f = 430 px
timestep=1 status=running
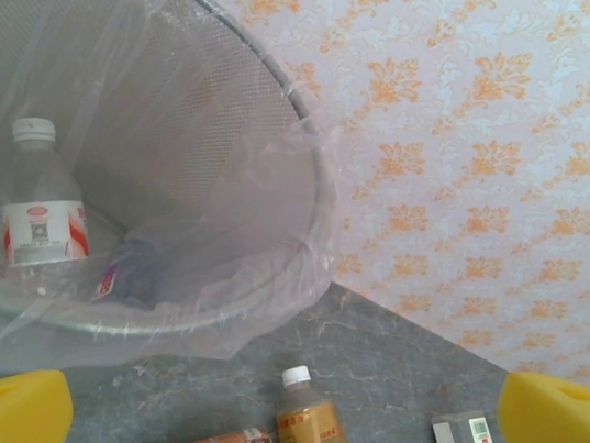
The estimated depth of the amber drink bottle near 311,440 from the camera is 42.7 cm.
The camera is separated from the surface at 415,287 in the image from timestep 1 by 64.4 cm.
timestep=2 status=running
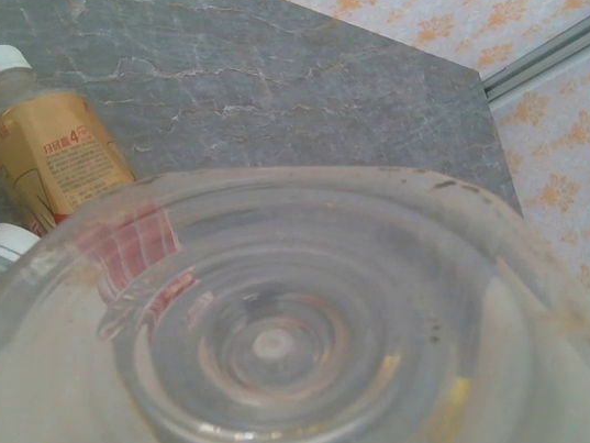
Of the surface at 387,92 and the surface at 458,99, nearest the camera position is the surface at 387,92.
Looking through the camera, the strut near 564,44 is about 63.7 cm away.
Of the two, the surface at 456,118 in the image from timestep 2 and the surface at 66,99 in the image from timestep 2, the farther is the surface at 456,118 in the image from timestep 2.
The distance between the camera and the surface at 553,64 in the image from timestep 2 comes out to 65.5 cm.
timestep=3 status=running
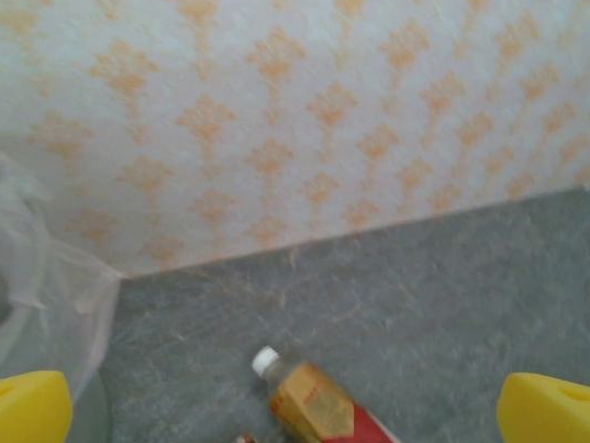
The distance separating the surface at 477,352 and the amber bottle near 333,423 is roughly 23.6 cm.
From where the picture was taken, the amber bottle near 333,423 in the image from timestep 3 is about 40.2 cm away.
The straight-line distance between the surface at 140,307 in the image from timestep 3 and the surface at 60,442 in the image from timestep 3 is 47.8 cm.
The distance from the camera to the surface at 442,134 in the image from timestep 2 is 58.0 cm.
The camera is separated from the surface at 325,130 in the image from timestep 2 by 45.2 cm.
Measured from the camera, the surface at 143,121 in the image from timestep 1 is 36.8 cm away.
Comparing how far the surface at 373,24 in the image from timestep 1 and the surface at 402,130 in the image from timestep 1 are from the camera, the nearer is the surface at 373,24 in the image from timestep 1.
